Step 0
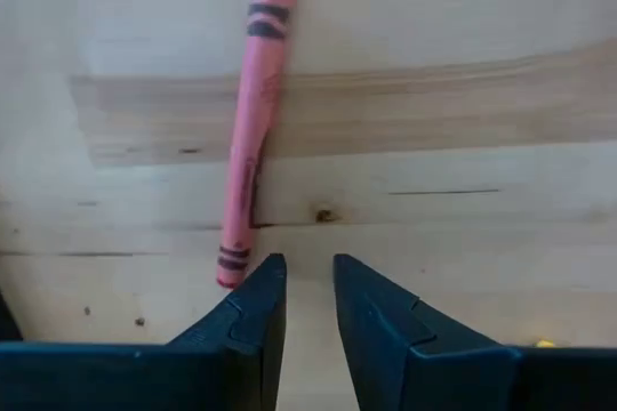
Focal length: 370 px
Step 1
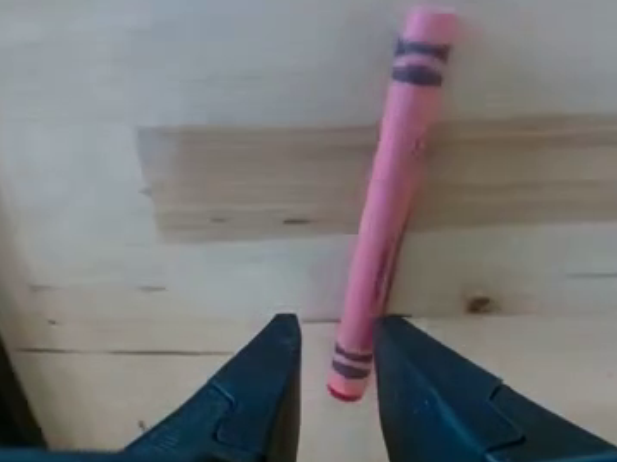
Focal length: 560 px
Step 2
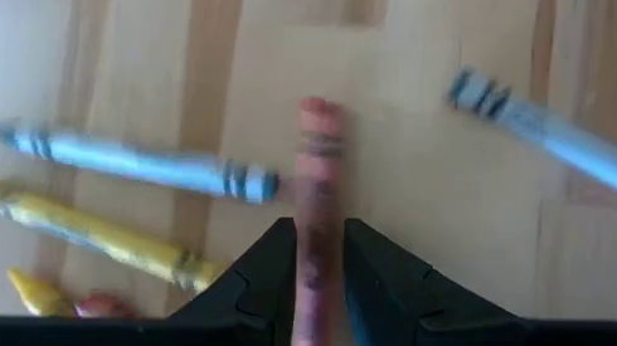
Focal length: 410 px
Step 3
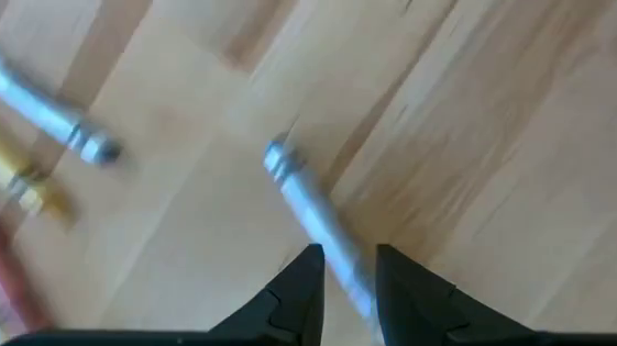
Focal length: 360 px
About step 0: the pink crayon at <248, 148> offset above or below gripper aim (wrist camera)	Up by 0.037 m
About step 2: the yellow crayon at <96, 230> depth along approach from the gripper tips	0.008 m
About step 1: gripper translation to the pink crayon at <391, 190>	Right by 0.008 m, up by 0.030 m, forward by 0.002 m
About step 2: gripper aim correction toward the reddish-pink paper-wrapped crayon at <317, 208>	Left by 0.001 m, up by 0.006 m
